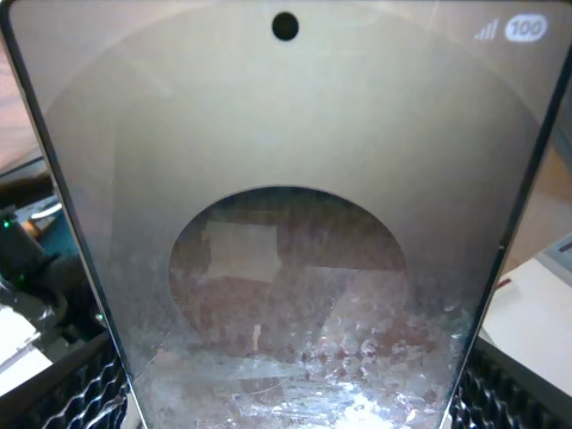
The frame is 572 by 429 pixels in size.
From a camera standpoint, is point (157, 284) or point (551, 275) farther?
point (551, 275)

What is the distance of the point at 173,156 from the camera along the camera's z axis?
65 mm

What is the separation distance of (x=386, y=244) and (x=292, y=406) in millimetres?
50

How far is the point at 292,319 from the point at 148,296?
0.098 ft

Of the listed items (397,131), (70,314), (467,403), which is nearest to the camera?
(397,131)

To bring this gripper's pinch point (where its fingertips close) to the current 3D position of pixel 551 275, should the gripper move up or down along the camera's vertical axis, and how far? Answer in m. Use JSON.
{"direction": "down", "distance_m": 0.427}

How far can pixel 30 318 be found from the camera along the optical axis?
433 mm

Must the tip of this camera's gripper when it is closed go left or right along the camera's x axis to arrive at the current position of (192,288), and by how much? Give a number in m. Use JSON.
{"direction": "left", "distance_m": 0.019}

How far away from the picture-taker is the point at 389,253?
72 millimetres

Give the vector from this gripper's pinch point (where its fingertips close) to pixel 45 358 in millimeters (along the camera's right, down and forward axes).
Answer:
(-288, 138, 369)

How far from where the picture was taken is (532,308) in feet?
9.253

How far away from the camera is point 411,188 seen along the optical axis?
0.065 metres

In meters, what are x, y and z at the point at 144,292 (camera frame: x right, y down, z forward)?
(-0.029, 0.016, 0.079)

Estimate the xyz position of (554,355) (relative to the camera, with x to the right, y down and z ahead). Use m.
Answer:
(1.827, 0.960, 2.571)

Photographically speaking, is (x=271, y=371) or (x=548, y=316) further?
(x=548, y=316)

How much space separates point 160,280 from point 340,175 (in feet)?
0.135

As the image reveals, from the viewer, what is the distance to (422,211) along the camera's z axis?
0.221 ft

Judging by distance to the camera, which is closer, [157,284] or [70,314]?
[157,284]

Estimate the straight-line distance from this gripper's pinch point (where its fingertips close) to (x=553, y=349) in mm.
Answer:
3223

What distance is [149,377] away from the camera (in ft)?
0.298

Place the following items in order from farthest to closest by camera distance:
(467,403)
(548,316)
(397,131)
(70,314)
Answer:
(548,316), (70,314), (467,403), (397,131)

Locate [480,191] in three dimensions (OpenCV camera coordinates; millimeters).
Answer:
(33, -4, 65)

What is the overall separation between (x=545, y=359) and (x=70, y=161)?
326.7 centimetres

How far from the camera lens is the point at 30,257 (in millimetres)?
452

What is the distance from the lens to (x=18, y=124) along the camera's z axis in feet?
1.106

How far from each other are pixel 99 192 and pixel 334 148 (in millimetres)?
42
